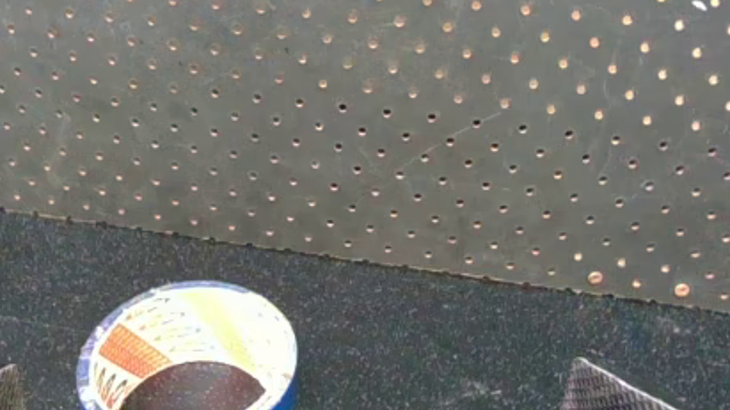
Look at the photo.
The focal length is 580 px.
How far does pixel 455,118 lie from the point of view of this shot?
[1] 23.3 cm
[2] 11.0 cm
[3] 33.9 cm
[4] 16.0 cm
3
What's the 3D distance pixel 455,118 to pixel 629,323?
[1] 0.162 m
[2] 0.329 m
1
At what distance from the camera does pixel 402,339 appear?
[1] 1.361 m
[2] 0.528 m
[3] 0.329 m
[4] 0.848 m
3
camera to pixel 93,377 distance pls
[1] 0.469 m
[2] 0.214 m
2
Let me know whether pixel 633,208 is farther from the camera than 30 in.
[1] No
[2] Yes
1
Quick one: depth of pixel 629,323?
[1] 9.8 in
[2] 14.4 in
2
